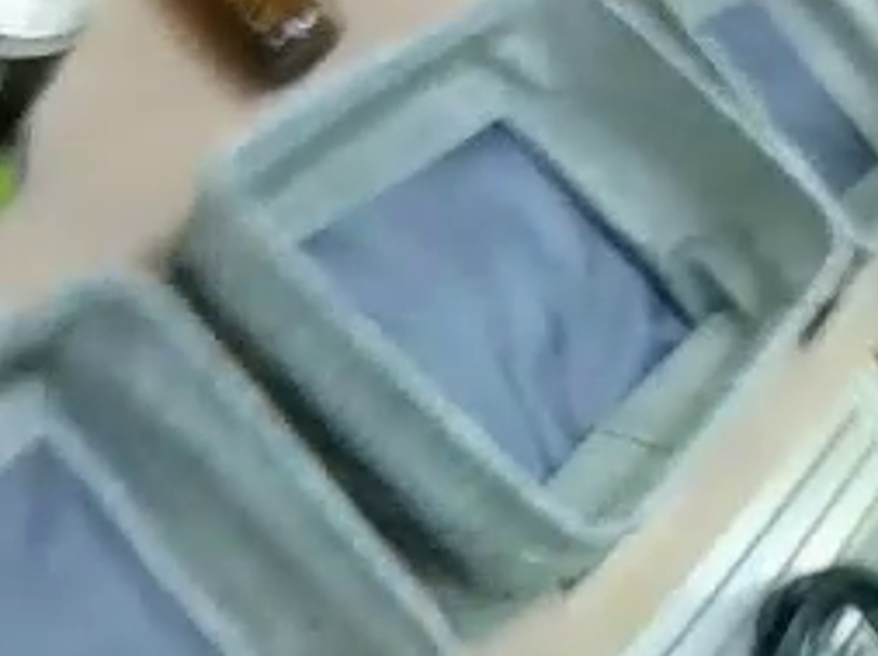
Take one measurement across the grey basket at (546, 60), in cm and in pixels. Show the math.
Real size ≈ 23.7 cm
Edges: (334, 77), (687, 450)
Apparent size = sqrt((687 - 334)^2 + (450 - 77)^2) = 514 px
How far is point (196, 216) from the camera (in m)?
0.488
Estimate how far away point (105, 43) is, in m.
0.580
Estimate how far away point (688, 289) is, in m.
0.683
